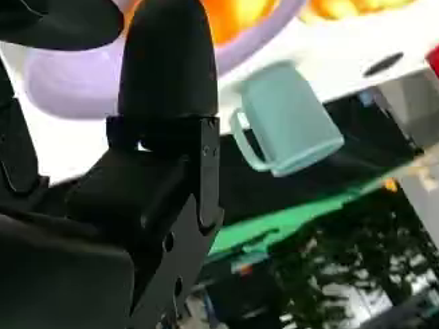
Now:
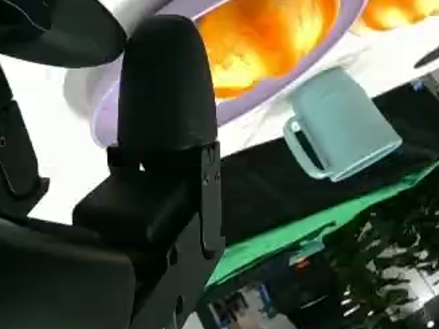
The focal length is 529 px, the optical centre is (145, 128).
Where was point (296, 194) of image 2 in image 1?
[242, 195]
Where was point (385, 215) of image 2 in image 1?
[330, 233]
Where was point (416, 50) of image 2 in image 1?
[366, 57]
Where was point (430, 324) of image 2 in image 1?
out of view
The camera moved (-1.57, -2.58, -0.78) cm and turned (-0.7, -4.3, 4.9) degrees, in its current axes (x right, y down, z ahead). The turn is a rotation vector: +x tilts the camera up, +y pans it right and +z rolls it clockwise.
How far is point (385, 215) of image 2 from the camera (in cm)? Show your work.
Same point in image 1: (330, 233)
Lens distortion: small
With the camera's turn undone = (330, 233) rotated by (0.7, 4.3, -4.9) degrees = (384, 211)
Shift in y = 211 − 215 = -4 px, too small to triangulate
Depth ≈ 405.0 cm
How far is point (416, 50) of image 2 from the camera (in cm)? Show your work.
Same point in image 1: (366, 57)
Lens distortion: small
With the camera's turn undone = (366, 57) rotated by (0.7, 4.3, -4.9) degrees = (407, 27)
Shift in y = 27 − 50 = -23 px
Pixels from centre = 27 − 128 = -101 px
Depth = (focal length × move down − pixels from centre × move ahead) ÷ shift = (529 × (-2.58) − (-101) × (-0.78)) ÷ (-23) = (-1364.82 − 78.78) ÷ (-23) = -1443.6 ÷ (-23) = 62.8 cm
